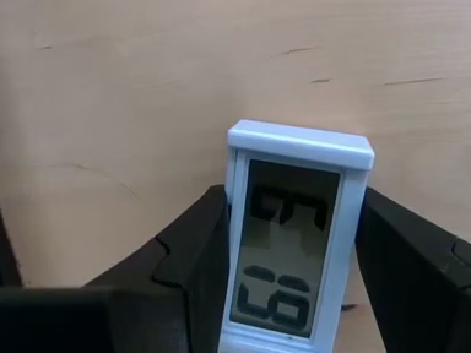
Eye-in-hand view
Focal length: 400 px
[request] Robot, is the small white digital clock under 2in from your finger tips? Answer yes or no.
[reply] yes
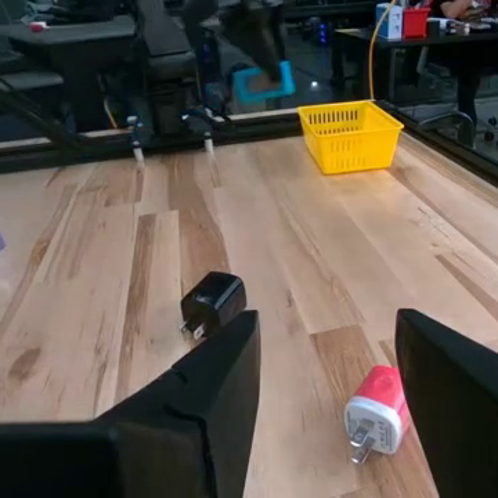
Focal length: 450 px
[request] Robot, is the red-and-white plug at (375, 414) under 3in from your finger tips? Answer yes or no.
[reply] no
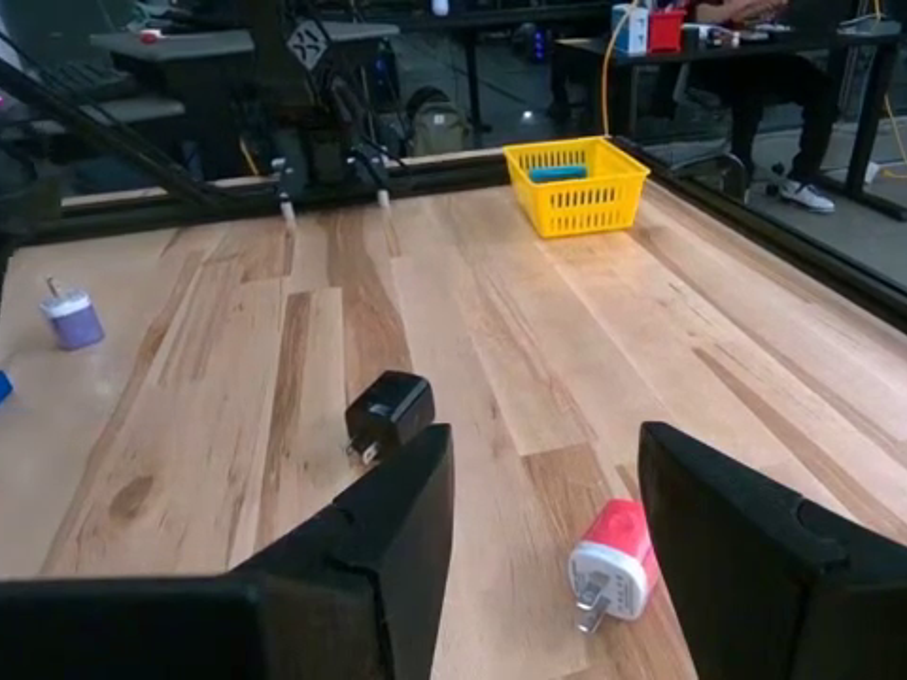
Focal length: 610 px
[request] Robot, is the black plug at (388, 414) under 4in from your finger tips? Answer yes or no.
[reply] no
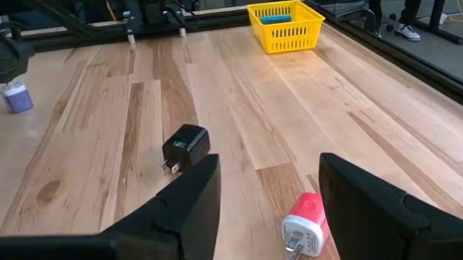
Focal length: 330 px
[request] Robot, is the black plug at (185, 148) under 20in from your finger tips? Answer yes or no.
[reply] yes
